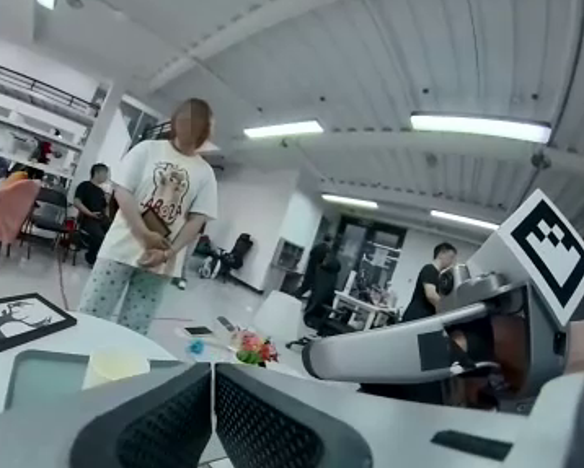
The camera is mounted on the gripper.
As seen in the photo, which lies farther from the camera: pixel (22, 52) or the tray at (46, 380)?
Pixel (22, 52)
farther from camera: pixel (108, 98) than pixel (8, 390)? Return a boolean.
True
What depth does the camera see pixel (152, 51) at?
238cm
